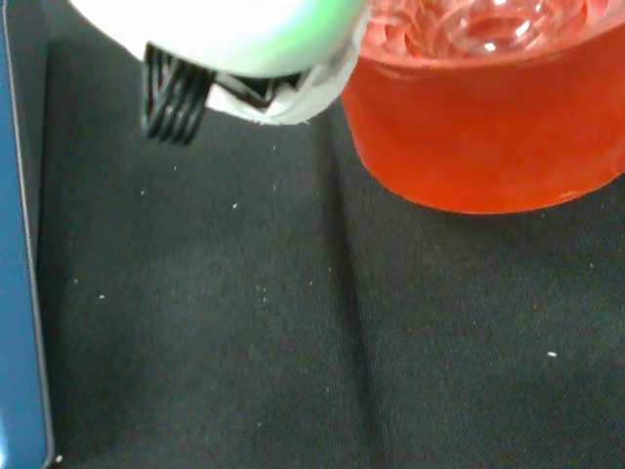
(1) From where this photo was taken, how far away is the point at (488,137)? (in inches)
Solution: approximately 5.7 in
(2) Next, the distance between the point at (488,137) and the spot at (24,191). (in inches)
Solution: approximately 5.2 in
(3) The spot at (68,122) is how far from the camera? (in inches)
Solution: approximately 10.1 in
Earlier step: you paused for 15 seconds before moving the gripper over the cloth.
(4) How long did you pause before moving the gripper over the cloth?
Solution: I paused for 15 seconds.
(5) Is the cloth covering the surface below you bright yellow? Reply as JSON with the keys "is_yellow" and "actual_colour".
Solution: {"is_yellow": false, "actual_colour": "black"}
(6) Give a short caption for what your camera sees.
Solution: Red round object on dark cloth
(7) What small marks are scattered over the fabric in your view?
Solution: Small pale specks are scattered over the fabric.
